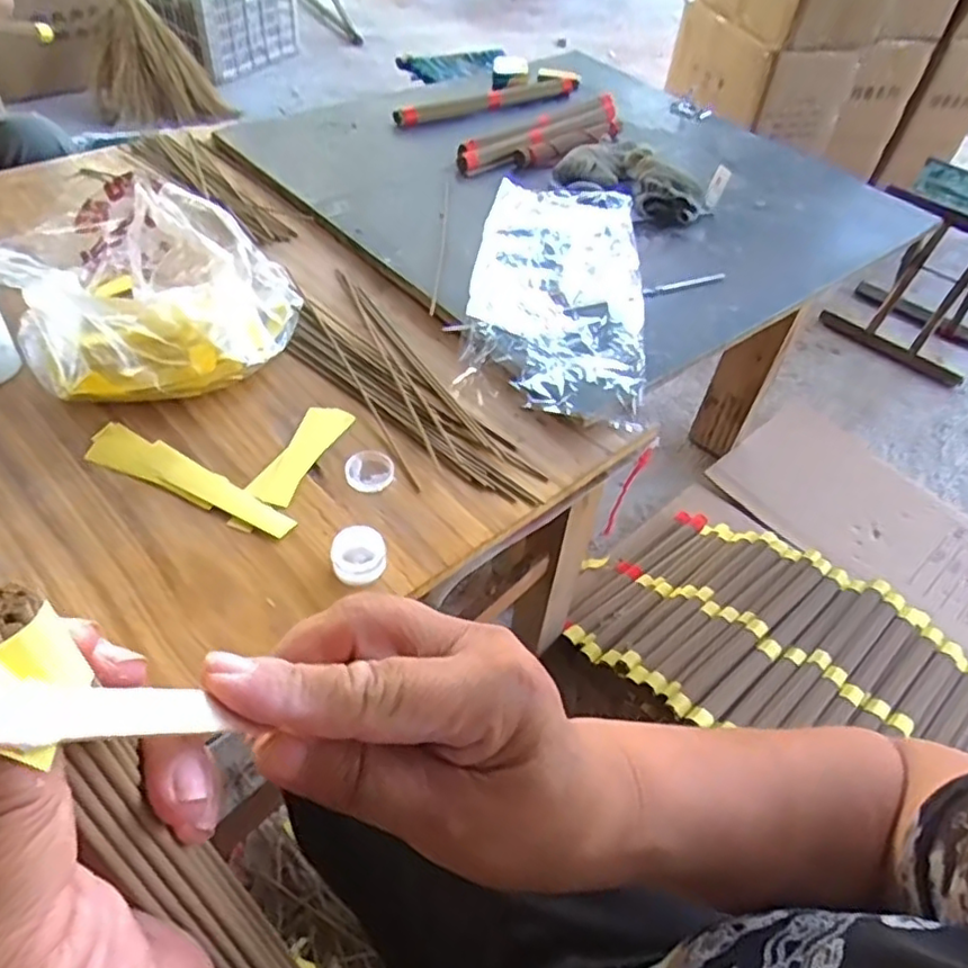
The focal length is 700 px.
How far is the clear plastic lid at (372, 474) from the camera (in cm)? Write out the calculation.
Opposite edges: (344, 472), (395, 472)
Physical size ≈ 4.1 cm
Size in pixels = 395 − 344 = 51 px
Depth = focal length × physical size ÷ size in pixels = 700 × 4.1 ÷ 51 = 56.3 cm
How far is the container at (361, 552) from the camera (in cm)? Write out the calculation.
Opposite edges: (358, 525), (358, 586)
Physical size ≈ 4.3 cm
Size in pixels = 586 − 525 = 61 px
Depth = focal length × physical size ÷ size in pixels = 700 × 4.3 ÷ 61 = 49.3 cm
